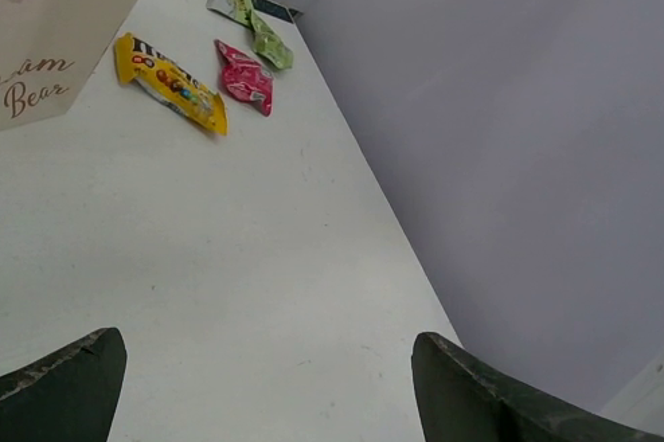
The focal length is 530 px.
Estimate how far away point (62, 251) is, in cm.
39.3
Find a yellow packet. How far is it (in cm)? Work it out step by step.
Position in the image: (140, 63)
Endpoints: (114, 51), (226, 118)
Size in the image = √((226 - 114)² + (118 - 51)²) = 131 px
Physical size ≈ 13.1 cm
Depth = focal length · physical size / size in the image = 530 · 13.1 / 131 = 53.0 cm
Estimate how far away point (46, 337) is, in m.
0.36
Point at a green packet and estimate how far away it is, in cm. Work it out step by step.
Position in the image: (269, 43)
Endpoints: (251, 26), (289, 68)
Size in the image = √((289 - 251)² + (68 - 26)²) = 57 px
Physical size ≈ 7.6 cm
Depth = focal length · physical size / size in the image = 530 · 7.6 / 57 = 70.7 cm
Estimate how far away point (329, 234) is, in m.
0.66
